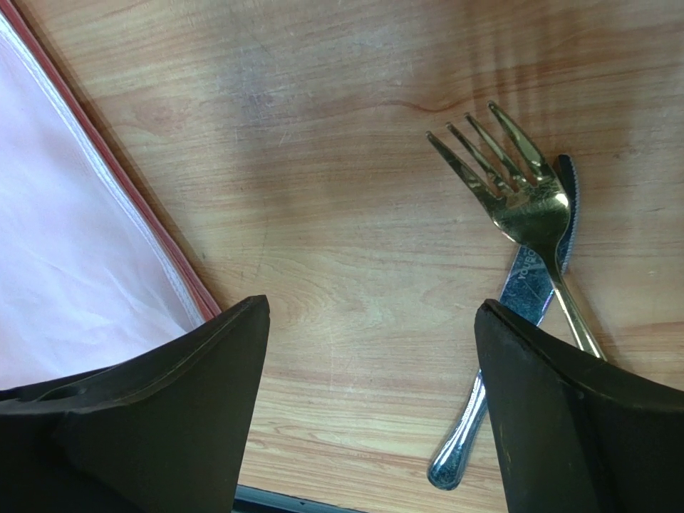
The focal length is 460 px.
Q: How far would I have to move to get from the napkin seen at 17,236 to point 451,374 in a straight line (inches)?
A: Around 9.6 in.
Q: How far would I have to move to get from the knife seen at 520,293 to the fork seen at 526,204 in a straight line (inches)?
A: Around 1.4 in.
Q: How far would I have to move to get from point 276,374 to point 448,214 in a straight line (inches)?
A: Around 5.5 in.
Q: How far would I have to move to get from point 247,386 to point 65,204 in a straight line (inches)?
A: Around 6.4 in.
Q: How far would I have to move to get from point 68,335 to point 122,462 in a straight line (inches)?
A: Around 11.2 in.
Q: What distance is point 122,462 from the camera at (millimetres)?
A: Roughly 68 mm.
